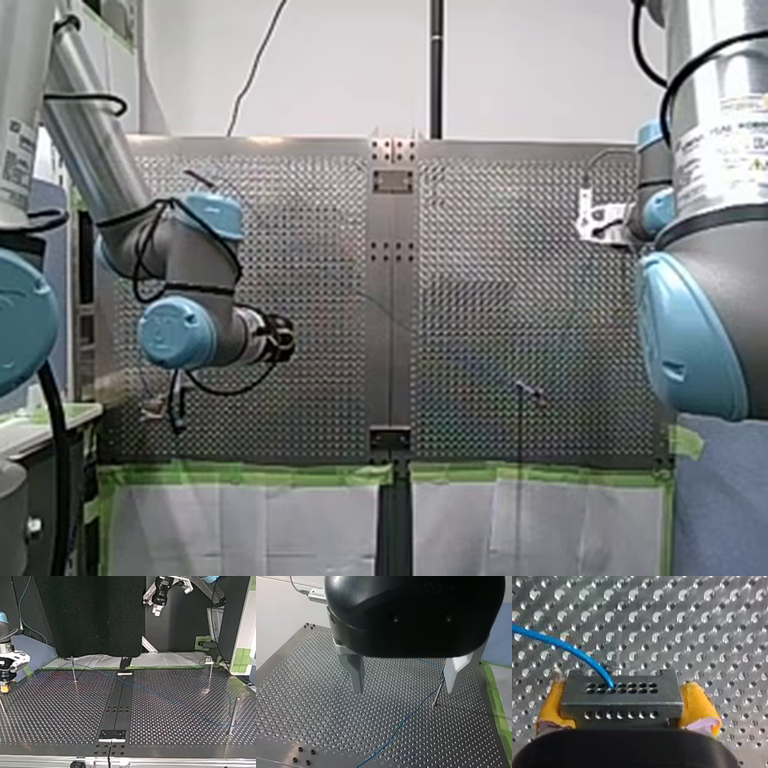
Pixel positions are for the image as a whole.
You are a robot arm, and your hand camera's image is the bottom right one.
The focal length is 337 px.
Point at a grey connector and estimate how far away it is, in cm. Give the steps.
Location: (621, 700)
Edge pixels: (561, 699), (680, 699)
Size in the image = 680 - 561 = 119 px
Physical size ≈ 4.1 cm
Depth = focal length · physical size / size in the image = 337 · 4.1 / 119 = 11.6 cm
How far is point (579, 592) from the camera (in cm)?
27.3
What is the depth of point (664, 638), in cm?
29.3
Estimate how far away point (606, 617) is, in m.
0.28
